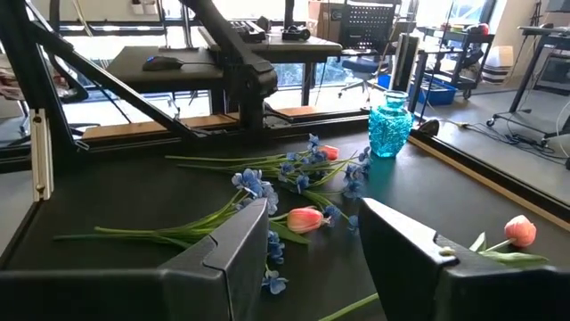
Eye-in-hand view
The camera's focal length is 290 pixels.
Which way should the end effector shift to line up with the long leaf at (x=286, y=234), left or right?
A: right
B: left
Answer: B: left
Which lies nearer to the arm's fingertips, the tulip stem at (x=367, y=300) or the bloom at (x=519, y=227)?
A: the bloom
B: the tulip stem
Answer: B: the tulip stem
Camera distance of the long leaf at (x=286, y=234)?
A: 15.2 inches
B: 30.6 inches
Answer: A: 15.2 inches
